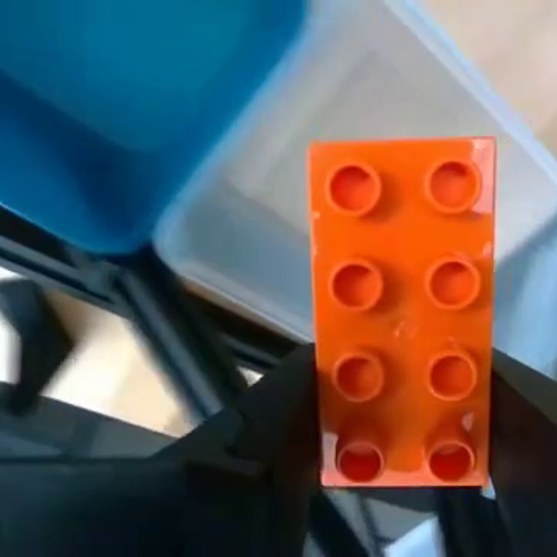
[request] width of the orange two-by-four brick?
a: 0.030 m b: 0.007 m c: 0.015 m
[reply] a: 0.030 m
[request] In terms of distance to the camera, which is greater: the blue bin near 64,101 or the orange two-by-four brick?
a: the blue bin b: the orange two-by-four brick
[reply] a: the blue bin
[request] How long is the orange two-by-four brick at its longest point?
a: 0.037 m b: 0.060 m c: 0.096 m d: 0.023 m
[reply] b: 0.060 m
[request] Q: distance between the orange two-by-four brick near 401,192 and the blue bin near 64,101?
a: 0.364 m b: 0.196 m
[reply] b: 0.196 m
